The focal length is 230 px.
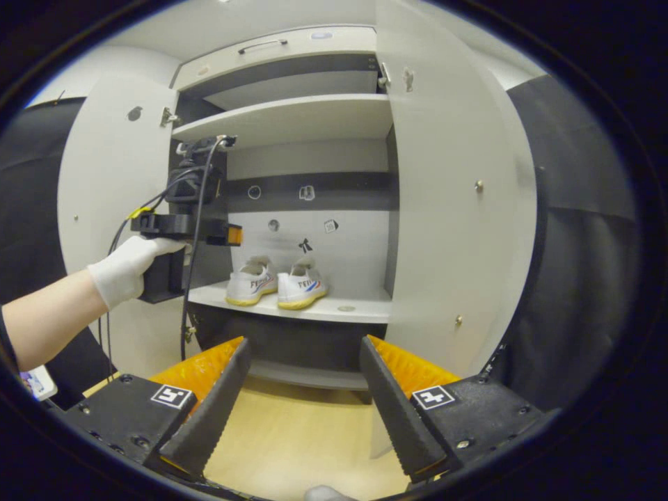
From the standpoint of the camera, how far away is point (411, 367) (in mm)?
102

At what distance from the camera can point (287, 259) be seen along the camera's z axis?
0.65m

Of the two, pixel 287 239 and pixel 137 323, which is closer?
pixel 137 323

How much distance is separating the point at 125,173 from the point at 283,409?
700mm

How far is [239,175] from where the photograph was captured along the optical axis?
1.974 ft

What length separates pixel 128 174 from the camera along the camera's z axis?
0.25 metres

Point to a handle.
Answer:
[273, 44]

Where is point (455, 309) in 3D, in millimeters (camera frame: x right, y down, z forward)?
(91, 47, 142)

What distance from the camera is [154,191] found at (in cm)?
33.1

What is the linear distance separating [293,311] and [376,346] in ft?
0.89

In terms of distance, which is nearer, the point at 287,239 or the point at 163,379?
the point at 163,379

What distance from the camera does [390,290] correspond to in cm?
51.9

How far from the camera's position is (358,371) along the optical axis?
1.465 feet

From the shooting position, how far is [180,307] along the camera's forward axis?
0.41 m

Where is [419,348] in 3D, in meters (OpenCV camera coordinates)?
(0.092, 0.114, 0.198)

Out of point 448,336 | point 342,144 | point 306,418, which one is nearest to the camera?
point 448,336

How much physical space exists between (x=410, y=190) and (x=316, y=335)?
20.65 inches

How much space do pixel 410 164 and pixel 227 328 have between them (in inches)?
26.76
